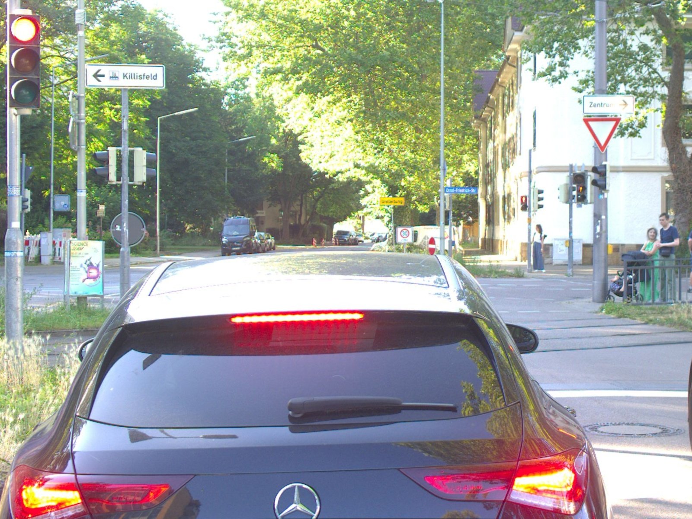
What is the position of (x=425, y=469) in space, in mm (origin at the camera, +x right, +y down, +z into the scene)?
(198, 518, 3671)

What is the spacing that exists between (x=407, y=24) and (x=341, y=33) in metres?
3.00

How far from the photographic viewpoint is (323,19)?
61917 millimetres

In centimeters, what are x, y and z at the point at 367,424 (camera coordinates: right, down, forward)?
(5, 41, 374)

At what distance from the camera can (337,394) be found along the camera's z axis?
12.7 ft

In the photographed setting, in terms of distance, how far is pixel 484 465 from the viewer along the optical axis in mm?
3703

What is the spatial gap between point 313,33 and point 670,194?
55.1ft

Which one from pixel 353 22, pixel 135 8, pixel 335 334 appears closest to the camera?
pixel 335 334

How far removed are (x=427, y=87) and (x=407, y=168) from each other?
3.51 meters

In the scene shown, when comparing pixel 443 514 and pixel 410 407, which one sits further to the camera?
pixel 410 407

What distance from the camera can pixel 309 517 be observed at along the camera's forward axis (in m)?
3.59

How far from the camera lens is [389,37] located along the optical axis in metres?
64.9

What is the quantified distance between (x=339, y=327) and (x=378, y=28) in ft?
191

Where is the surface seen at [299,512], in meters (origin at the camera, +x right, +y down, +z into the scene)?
(-0.11, 0.61, 3.60)

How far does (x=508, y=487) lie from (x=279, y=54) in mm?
63318

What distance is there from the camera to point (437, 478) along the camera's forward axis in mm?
3696

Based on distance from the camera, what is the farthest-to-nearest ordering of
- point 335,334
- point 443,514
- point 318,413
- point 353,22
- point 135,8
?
point 135,8 → point 353,22 → point 335,334 → point 318,413 → point 443,514

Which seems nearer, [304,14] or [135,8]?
[304,14]

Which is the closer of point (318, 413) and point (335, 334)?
point (318, 413)

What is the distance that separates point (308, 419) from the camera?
3764 mm

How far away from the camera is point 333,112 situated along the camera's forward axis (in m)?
65.1

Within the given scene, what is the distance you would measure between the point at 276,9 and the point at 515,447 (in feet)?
203

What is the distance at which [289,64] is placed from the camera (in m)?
67.5
